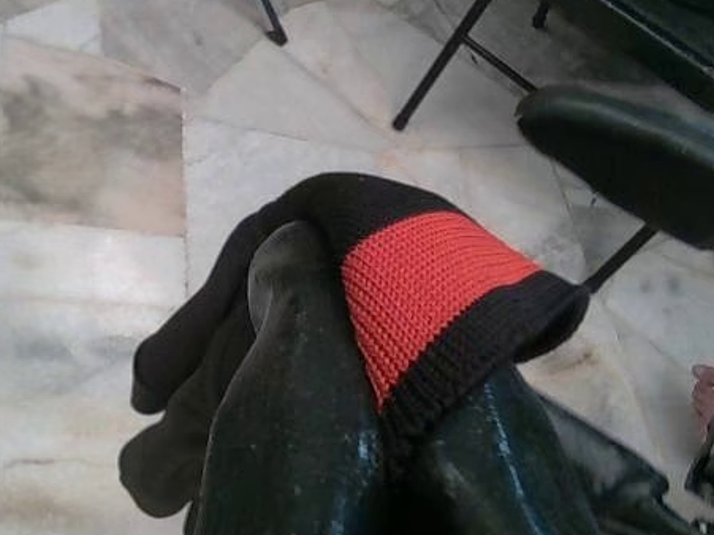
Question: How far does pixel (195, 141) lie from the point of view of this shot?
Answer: 1000 mm

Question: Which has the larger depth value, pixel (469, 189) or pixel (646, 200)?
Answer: pixel (469, 189)

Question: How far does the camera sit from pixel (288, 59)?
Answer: 1111 mm

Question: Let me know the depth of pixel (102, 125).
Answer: 978 mm

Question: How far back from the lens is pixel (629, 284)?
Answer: 1045 mm

